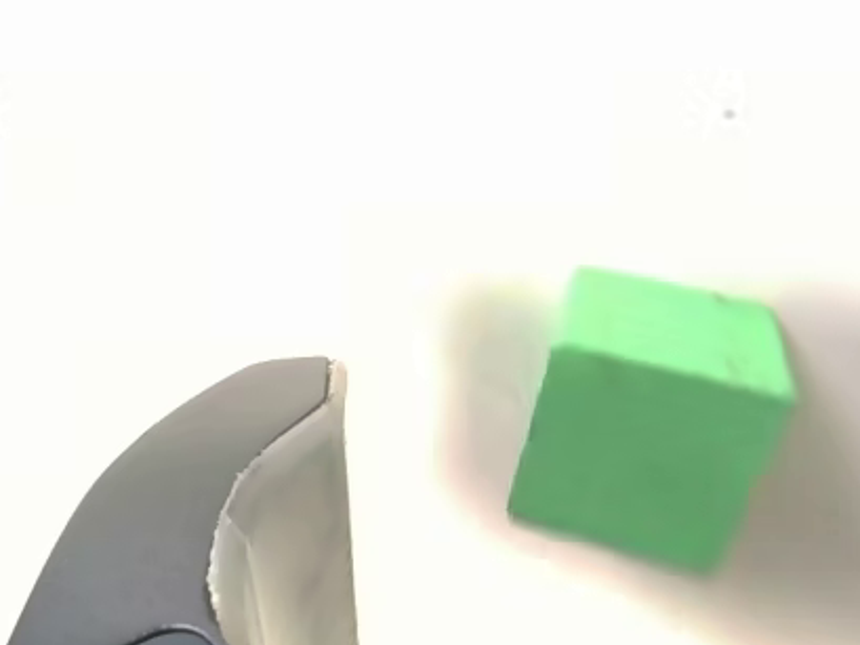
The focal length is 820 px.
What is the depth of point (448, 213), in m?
0.175
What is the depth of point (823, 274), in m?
0.156
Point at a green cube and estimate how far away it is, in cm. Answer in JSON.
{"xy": [665, 404], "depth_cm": 14.0}
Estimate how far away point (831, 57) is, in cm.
13.9
